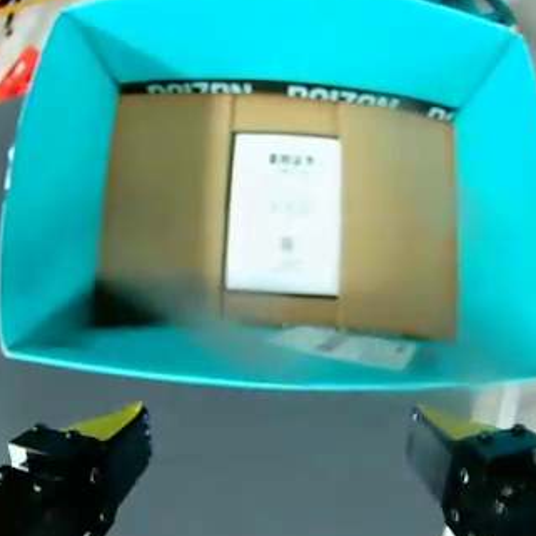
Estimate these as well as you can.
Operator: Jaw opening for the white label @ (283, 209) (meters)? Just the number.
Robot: 0.114
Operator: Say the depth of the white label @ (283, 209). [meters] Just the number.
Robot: 0.348
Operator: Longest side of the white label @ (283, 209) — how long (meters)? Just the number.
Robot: 0.165
